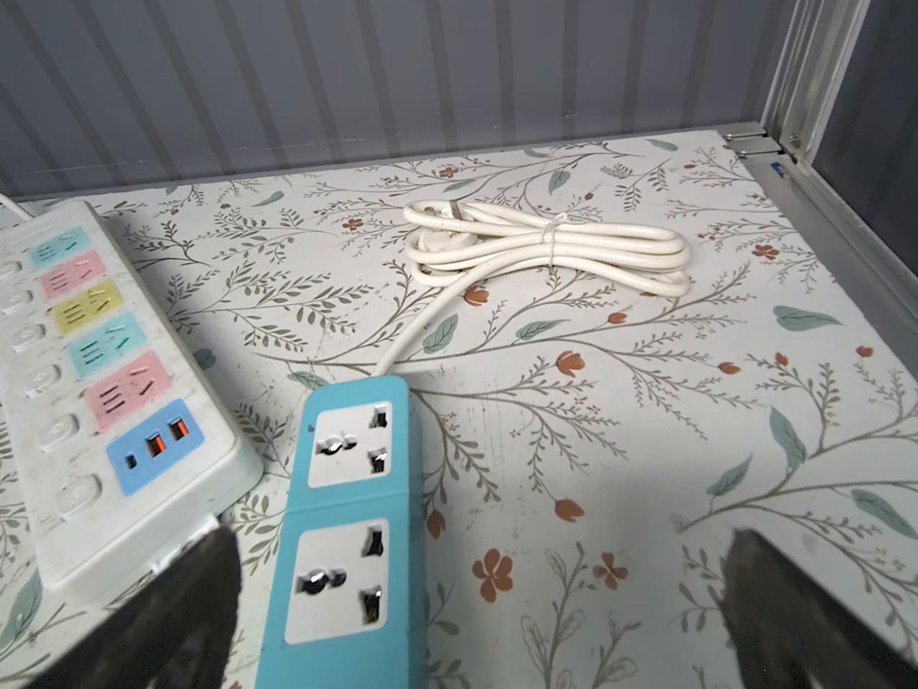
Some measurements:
If the teal power strip located at (351, 532) is dragged toward the white strip located at (108, 394), which side of the teal power strip located at (351, 532) leads, right or left?
A) right
B) left
Answer:
B
Slicing the image top to bottom at a point between the teal power strip located at (351, 532) and the white strip located at (108, 394), would the white strip located at (108, 394) be in the right or left half?
A) left
B) right
Answer:
A
